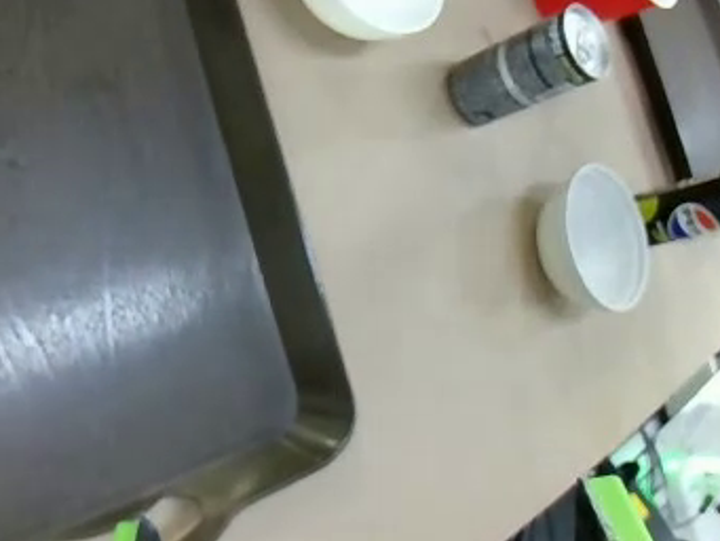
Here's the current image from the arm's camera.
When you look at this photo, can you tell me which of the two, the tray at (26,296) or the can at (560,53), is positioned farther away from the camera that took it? The can
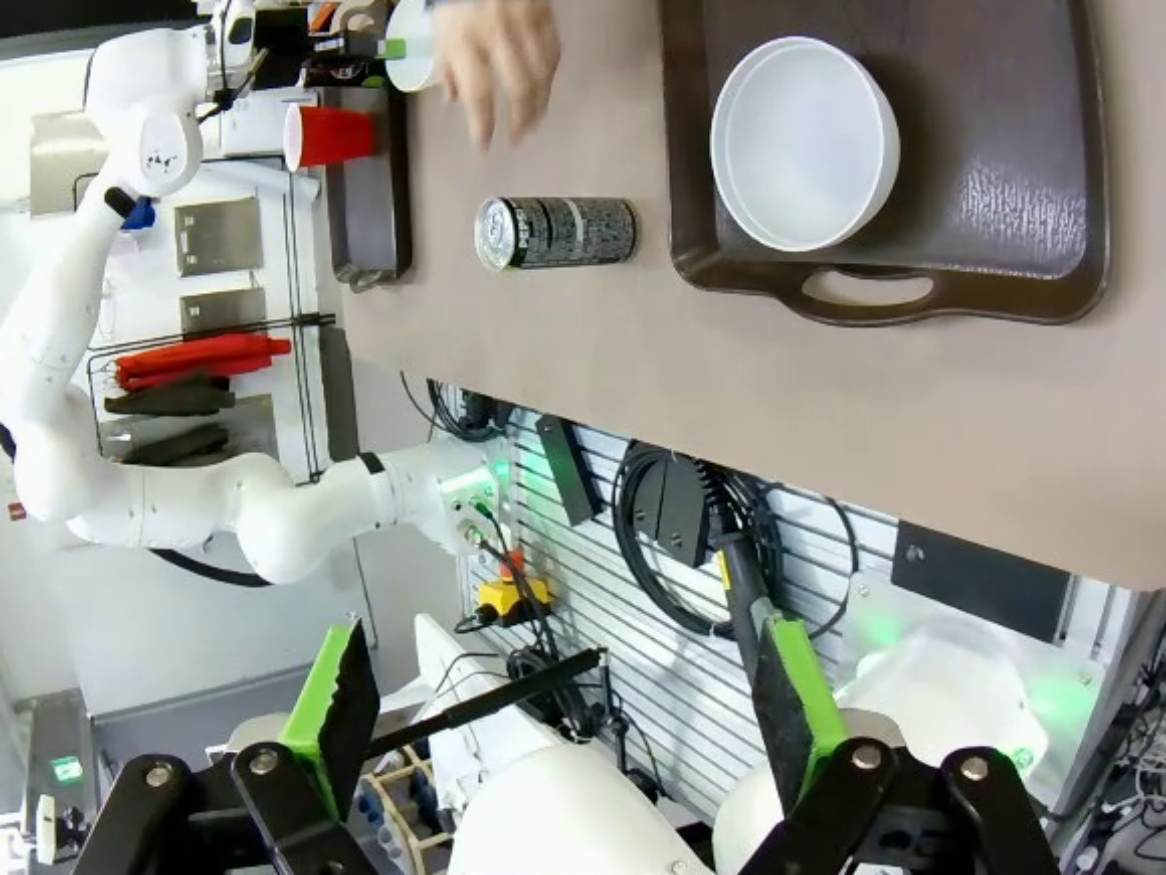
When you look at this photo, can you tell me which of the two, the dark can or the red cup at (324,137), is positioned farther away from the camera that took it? The red cup
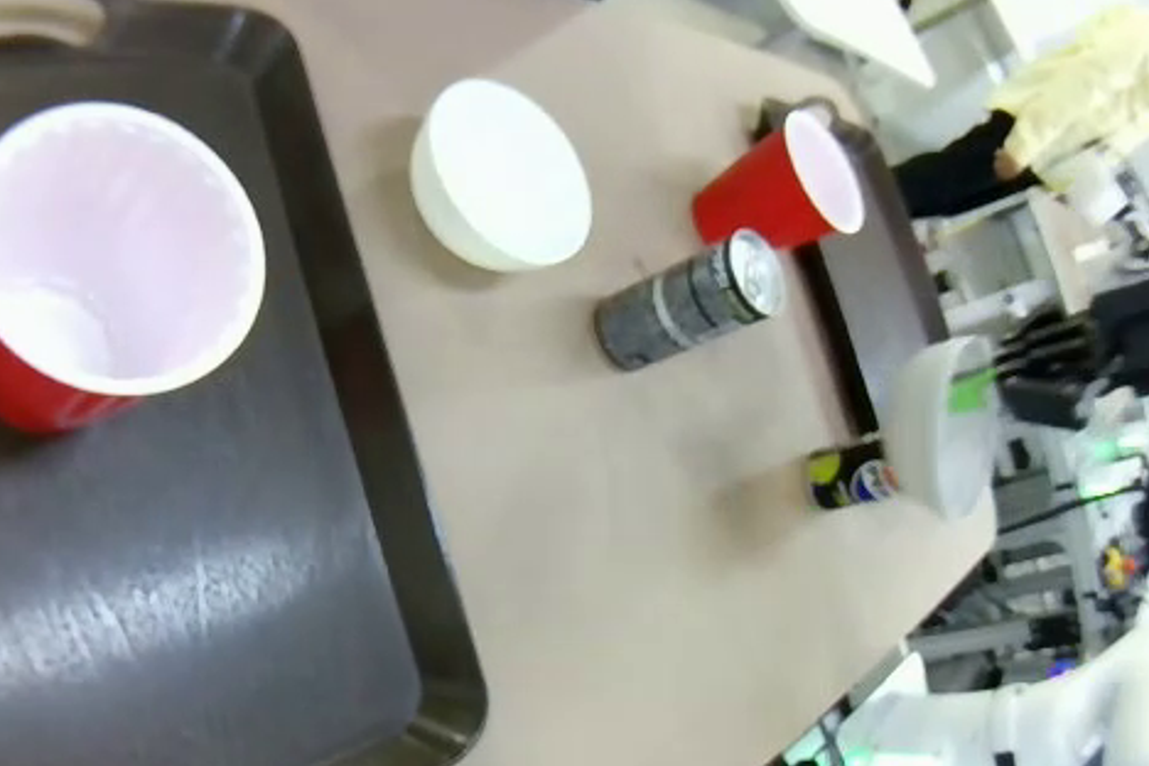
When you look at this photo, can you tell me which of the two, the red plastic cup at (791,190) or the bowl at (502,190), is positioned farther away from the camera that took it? The red plastic cup
